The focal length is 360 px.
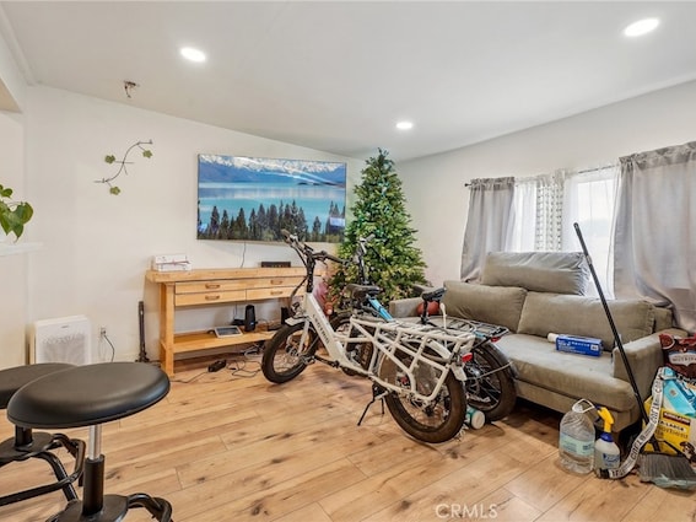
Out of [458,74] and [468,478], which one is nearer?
[468,478]

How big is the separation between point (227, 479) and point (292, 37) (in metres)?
2.36

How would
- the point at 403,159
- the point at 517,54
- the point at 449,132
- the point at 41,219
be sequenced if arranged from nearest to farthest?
the point at 517,54, the point at 41,219, the point at 449,132, the point at 403,159

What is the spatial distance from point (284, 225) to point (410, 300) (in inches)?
58.4

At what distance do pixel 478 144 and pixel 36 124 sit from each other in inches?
156

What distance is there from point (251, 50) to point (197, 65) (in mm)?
465

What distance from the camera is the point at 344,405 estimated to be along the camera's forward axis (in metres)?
2.56

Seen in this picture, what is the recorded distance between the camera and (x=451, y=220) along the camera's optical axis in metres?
4.18

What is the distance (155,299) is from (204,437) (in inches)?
68.5

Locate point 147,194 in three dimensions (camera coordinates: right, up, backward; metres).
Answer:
(-1.84, 0.61, -3.34)

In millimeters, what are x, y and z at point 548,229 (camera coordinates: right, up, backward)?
(1828, 293, -3271)

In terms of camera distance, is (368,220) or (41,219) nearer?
(41,219)

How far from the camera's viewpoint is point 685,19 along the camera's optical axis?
178 cm

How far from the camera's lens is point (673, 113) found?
2515 mm

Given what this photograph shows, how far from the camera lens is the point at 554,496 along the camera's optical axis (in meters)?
1.66

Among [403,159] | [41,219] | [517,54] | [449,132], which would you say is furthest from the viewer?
[403,159]

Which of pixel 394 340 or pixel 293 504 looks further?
pixel 394 340

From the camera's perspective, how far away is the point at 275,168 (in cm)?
366

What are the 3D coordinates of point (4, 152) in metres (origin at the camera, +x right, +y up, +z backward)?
(-2.49, 0.78, -2.64)

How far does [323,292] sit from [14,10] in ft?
10.4

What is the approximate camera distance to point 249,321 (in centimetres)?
358

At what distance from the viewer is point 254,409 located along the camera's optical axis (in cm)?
248

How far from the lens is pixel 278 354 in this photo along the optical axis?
2.99 m
